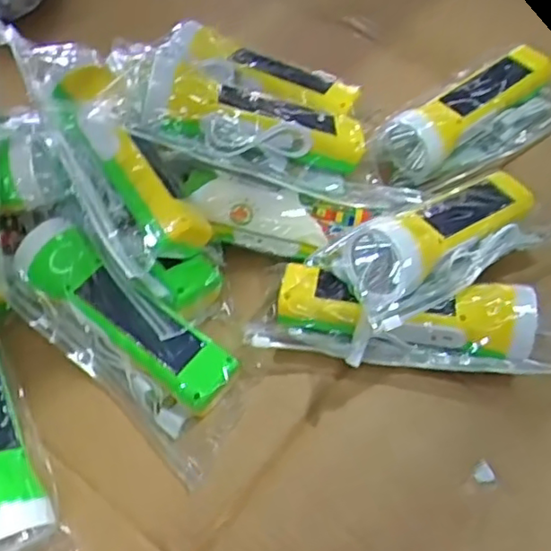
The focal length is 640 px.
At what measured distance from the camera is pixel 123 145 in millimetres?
430

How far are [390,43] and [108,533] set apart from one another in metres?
0.485

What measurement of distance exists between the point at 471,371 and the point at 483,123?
198 mm

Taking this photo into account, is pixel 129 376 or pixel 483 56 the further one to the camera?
pixel 483 56

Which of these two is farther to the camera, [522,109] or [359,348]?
[522,109]

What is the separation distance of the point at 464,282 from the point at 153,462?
22.3cm

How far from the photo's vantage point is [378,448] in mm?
425

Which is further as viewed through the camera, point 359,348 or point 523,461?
point 523,461

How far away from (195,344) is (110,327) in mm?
56

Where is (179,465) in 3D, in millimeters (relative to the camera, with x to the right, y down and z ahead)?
(-60, 119, 404)

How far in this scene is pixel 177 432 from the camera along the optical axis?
0.413 metres

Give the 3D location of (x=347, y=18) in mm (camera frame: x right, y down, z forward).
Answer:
(74, -262, 651)

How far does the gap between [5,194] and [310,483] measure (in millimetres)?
272

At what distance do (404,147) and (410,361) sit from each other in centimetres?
17.3

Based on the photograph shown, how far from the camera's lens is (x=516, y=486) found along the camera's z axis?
41.1 centimetres

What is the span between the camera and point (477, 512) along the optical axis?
1.321 feet

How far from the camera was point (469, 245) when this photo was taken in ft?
1.414

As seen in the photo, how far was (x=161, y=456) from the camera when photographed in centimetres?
40.8

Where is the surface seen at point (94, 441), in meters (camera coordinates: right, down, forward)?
(-0.116, 0.107, 0.416)

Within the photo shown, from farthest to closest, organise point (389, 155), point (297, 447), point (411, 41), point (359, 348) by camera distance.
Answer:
point (411, 41)
point (389, 155)
point (297, 447)
point (359, 348)

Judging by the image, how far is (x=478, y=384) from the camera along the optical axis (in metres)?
0.442

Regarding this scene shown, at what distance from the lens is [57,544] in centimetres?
37.7

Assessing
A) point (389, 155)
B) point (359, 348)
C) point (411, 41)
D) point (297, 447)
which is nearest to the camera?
point (359, 348)
